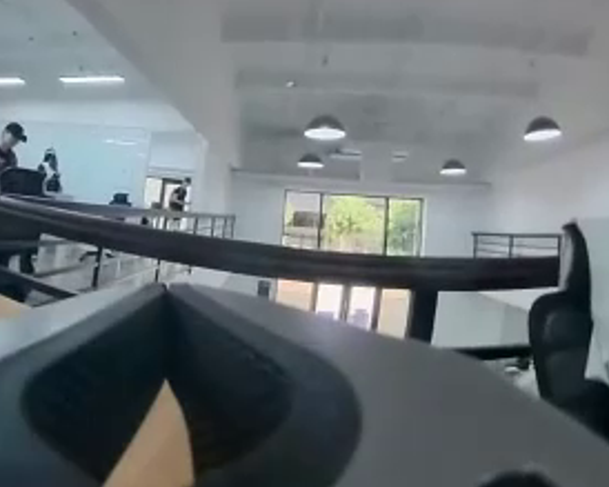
> Check whether the distance from the camera to the spot at (267, 21) is below 2m.
no
> the depth at the spot at (147, 110)? Round it.
4.7m
> Identify whichever of the spot at (145, 67) and the spot at (185, 105) lies farther from the camera.
the spot at (185, 105)
> Distance of the spot at (270, 76) from the lens? Round it.
4.9m
